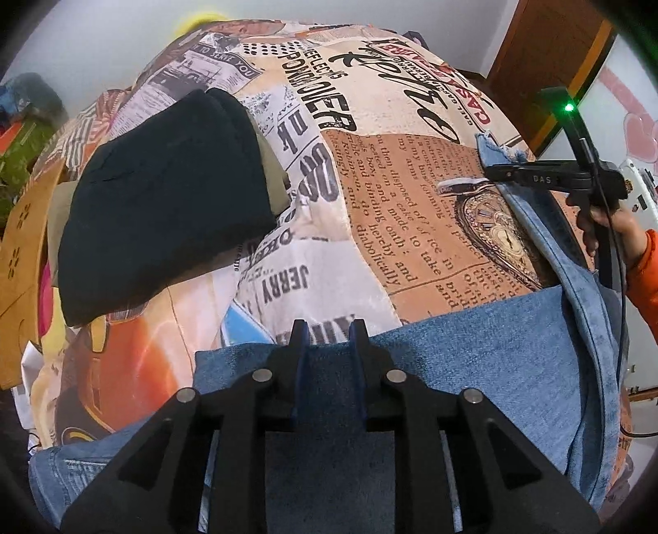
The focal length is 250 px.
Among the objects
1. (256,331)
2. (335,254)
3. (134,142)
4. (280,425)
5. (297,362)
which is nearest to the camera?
(280,425)

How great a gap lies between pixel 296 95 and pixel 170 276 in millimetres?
238

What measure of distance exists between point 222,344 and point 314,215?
10.3cm

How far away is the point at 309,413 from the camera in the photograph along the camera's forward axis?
8.7cm

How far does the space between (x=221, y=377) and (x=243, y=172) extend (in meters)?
0.144

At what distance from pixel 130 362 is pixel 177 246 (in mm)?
103

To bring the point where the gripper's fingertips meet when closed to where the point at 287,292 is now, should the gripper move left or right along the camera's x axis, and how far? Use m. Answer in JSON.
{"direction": "left", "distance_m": 0.023}

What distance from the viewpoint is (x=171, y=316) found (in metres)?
0.162

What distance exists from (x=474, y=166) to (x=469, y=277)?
164mm

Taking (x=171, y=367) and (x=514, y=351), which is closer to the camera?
(x=514, y=351)

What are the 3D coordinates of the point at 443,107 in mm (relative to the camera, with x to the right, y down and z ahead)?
(151, -207, 259)

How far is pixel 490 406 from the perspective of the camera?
55mm

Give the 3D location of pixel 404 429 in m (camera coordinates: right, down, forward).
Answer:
(0.020, 0.043, 0.053)

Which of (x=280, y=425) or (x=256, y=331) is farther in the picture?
(x=256, y=331)

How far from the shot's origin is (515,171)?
0.208 m

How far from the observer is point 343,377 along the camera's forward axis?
0.319ft

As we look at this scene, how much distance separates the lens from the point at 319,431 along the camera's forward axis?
3.28 inches

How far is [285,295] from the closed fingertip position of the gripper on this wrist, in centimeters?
3.1

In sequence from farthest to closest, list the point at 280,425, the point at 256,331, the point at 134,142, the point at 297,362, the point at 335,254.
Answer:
the point at 134,142
the point at 335,254
the point at 256,331
the point at 297,362
the point at 280,425

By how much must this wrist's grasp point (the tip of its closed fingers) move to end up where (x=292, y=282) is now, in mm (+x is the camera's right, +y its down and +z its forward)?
(-20, -25, 11)

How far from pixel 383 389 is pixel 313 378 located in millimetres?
34

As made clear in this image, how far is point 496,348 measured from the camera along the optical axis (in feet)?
0.335

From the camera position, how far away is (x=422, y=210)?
191mm

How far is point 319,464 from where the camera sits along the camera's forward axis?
0.076 metres

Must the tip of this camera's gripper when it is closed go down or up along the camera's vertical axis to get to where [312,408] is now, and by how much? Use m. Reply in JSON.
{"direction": "down", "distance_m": 0.022}

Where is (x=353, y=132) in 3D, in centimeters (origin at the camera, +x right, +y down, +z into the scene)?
(2.3, -12.3, 20.9)

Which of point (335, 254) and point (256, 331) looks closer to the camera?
point (256, 331)
